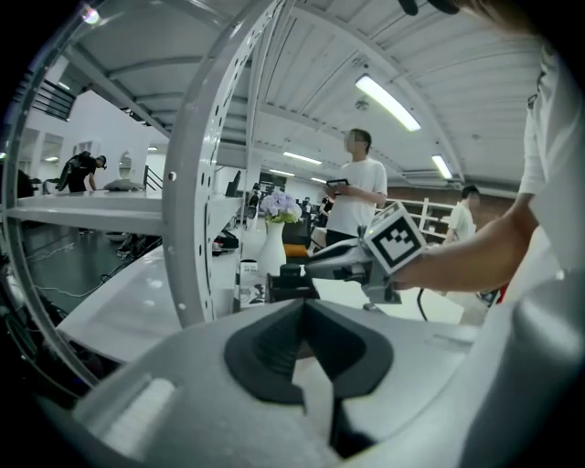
Is the spot at pixel (280, 297) more distant from the camera than 0.6 metres?
no

How much more distant from the viewpoint is the spot at pixel (291, 116) than the spot at pixel (292, 247)?
0.62 metres

The spot at pixel (360, 127) is how far from the camera?
2.31 metres

Guess how far the spot at pixel (245, 253) is from the lens.
2.55 metres

the spot at pixel (260, 271) further from lens than the spot at pixel (257, 159)
no

